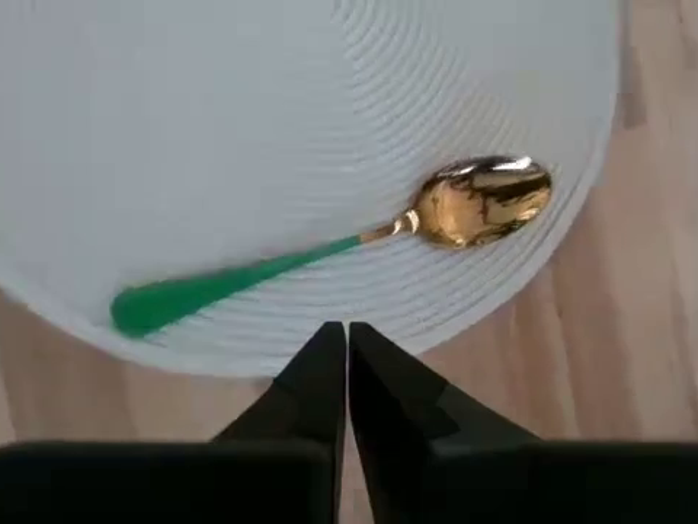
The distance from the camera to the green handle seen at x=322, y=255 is 21 cm.
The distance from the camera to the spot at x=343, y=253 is 22 cm.
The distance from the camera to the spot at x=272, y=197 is 21 cm.
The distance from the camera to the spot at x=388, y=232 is 22 cm.
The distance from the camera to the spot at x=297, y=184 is 21 cm.
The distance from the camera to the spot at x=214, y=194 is 20 cm.
